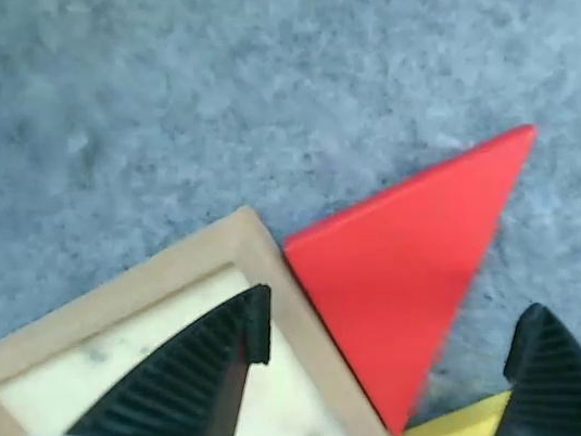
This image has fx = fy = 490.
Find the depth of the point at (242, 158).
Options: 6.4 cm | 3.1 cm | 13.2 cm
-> 13.2 cm
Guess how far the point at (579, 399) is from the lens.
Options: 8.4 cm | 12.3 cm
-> 8.4 cm
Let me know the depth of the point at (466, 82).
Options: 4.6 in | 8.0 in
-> 4.6 in
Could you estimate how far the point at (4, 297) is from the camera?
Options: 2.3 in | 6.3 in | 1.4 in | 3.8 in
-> 6.3 in
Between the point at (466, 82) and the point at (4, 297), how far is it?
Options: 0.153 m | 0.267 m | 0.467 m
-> 0.153 m
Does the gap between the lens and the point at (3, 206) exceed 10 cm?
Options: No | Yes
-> Yes
